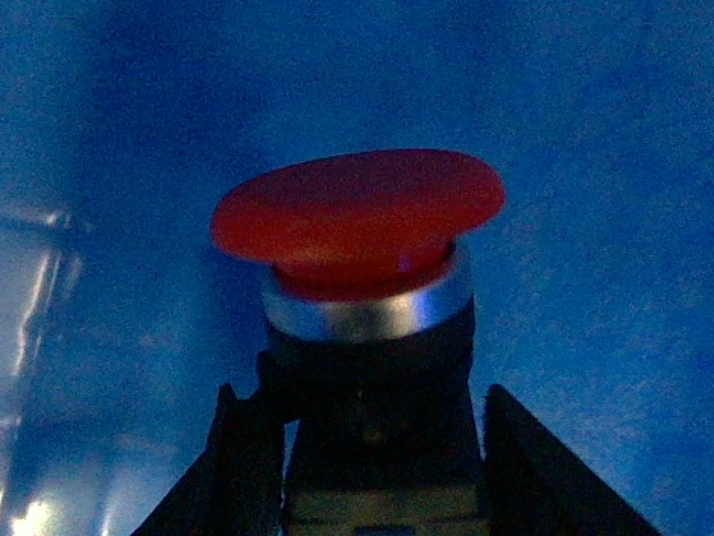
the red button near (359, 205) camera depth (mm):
78
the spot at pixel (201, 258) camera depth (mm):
154
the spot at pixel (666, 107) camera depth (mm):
175
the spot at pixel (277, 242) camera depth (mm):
79
